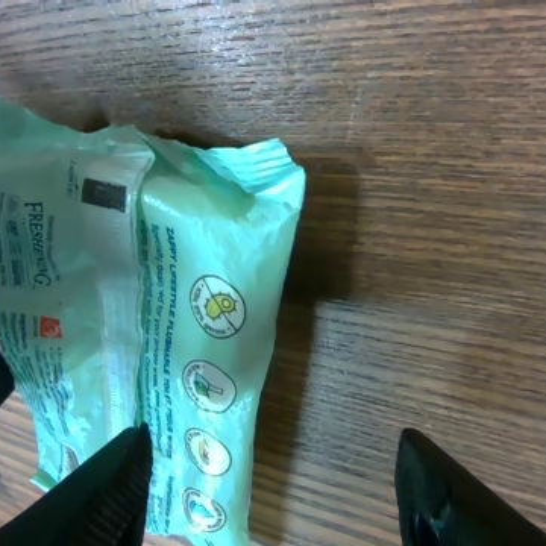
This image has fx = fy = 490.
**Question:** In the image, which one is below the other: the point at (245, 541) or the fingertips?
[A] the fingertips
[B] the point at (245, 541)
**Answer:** B

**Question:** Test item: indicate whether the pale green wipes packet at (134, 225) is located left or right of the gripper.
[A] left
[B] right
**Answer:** A

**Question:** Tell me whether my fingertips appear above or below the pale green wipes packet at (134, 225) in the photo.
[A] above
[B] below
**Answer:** B

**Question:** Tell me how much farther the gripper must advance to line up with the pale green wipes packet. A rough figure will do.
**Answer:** 2cm

